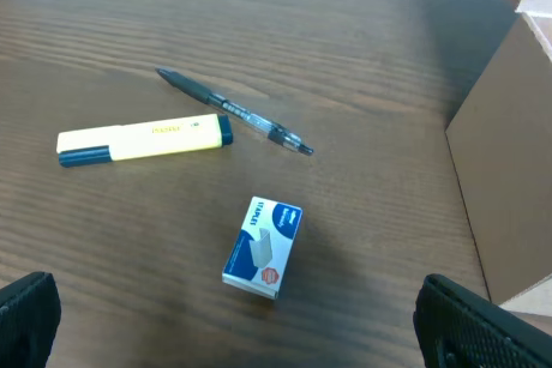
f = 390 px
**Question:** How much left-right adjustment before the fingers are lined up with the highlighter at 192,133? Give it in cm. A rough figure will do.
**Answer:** left 3

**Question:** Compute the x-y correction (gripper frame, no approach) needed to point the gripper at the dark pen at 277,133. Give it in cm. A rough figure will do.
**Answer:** right 3, down 4

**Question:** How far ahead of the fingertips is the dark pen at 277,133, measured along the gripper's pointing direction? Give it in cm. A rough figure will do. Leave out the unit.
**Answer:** 19

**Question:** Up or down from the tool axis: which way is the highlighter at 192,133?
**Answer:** down

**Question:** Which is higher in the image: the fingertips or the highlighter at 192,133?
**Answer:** the highlighter at 192,133

